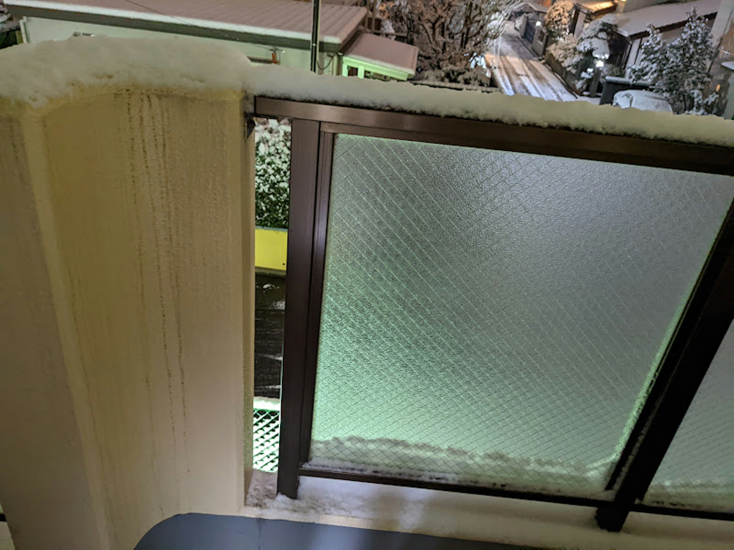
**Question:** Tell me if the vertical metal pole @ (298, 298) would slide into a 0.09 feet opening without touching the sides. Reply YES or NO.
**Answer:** NO

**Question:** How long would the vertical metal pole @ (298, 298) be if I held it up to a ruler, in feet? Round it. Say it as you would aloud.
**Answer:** three feet

